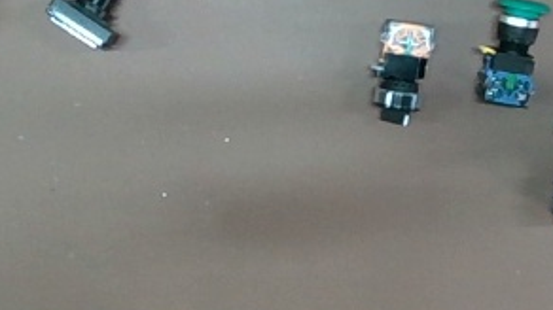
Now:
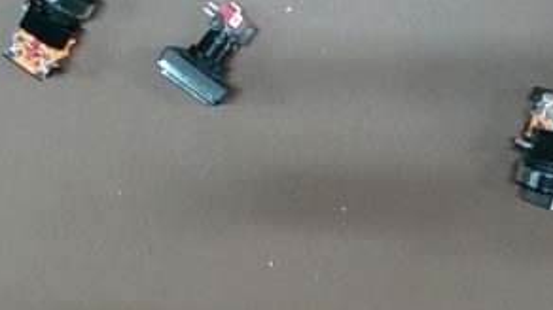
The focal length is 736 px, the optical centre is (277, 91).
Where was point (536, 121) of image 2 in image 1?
[386, 47]
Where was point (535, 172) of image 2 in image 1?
[388, 93]
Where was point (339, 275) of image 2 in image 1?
[226, 200]
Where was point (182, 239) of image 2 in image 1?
[82, 177]
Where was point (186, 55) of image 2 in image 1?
[74, 4]
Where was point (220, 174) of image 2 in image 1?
[113, 114]
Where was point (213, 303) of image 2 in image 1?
[113, 235]
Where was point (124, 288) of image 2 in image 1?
[29, 227]
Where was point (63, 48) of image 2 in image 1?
out of view
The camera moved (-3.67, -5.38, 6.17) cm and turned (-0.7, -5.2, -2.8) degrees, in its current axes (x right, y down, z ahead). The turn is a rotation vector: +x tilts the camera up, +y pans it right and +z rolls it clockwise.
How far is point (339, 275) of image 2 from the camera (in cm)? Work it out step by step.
Match in image 1: (226, 200)
Lens distortion: small
With the camera's turn undone = (226, 200) rotated by (0.7, 5.2, 2.8) degrees = (288, 190)
Disparity in y = 190 − 275 = -85 px
Pixels from centre = 190 − 91 = 99 px
Depth = (focal length × move down − pixels from centre × move ahead) ÷ disparity = (736 × (-5.38) − 99 × 6.17) ÷ (-85) = (-3959.68 − 610.83) ÷ (-85) = -4570.51 ÷ (-85) = 53.8 cm
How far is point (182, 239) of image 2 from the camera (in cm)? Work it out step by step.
Match in image 1: (82, 177)
Lens distortion: small
With the camera's turn undone = (82, 177) rotated by (0.7, 5.2, 2.8) degrees = (149, 158)
Disparity in y = 158 − 239 = -81 px
Pixels from centre = 158 − 91 = 67 px
Depth = (focal length × move down − pixels from centre × move ahead) ÷ disparity = (736 × (-5.38) − 67 × 6.17) ÷ (-81) = (-3959.68 − 413.39) ÷ (-81) = -4373.07 ÷ (-81) = 54.0 cm
